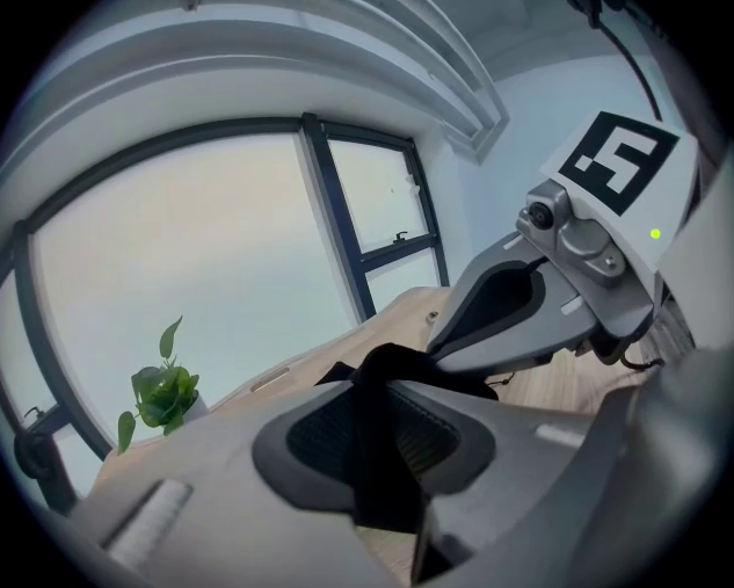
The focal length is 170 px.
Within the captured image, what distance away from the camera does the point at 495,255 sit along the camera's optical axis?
0.352 ft

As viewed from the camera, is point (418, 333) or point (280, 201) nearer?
point (418, 333)

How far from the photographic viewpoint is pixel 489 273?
105 mm

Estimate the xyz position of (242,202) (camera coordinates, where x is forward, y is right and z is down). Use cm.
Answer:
(62.3, -54.4, -40.4)

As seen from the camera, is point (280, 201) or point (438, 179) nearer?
point (280, 201)

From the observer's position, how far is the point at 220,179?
0.547 meters

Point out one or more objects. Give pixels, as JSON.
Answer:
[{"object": "windows", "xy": [226, 252]}]

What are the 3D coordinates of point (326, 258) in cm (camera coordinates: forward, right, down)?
(88.5, -21.1, -18.7)

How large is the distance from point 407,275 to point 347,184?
708mm

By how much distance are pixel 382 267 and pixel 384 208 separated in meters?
0.398

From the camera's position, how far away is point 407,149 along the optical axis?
1140mm

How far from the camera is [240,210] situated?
62.2 centimetres

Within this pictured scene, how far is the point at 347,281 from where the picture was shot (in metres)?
0.923

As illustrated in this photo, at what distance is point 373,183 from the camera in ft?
3.311

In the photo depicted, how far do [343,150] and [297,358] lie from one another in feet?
3.638

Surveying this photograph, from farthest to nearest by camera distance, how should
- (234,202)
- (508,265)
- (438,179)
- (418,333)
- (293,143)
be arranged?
1. (438,179)
2. (293,143)
3. (234,202)
4. (418,333)
5. (508,265)

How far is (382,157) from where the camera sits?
1036 millimetres

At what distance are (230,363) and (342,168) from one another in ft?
3.744
